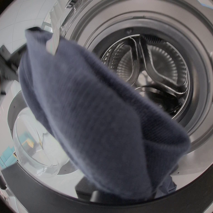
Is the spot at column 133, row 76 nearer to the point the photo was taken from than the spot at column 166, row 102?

Nope

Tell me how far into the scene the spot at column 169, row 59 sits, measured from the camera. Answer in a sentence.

Seen from the camera, the spot at column 169, row 59 lies at a depth of 24.3 centimeters.

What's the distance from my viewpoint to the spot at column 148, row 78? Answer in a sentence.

The distance between the lens and the spot at column 148, row 78 is 33.5 centimeters.

